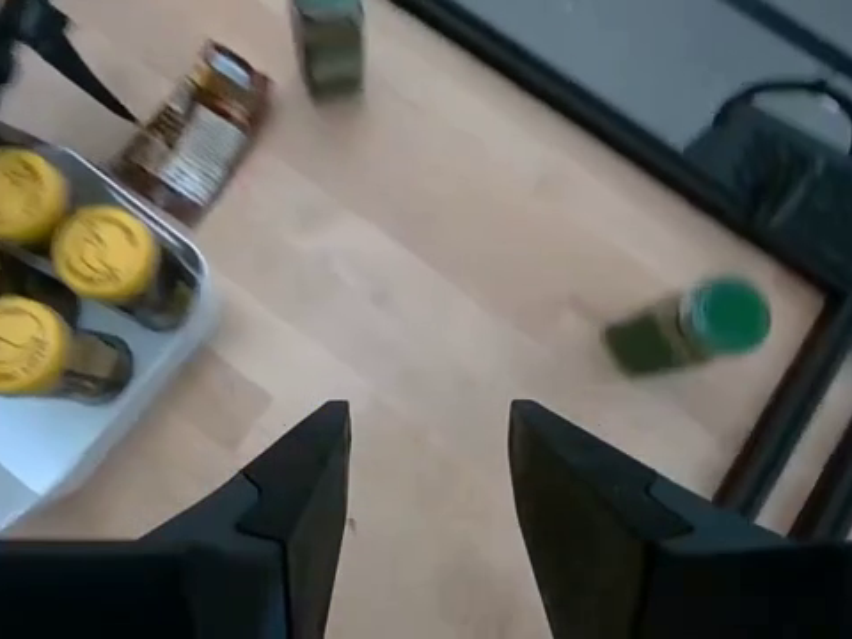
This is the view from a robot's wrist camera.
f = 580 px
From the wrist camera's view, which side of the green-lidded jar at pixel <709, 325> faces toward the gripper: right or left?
left
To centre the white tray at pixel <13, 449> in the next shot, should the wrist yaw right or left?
left
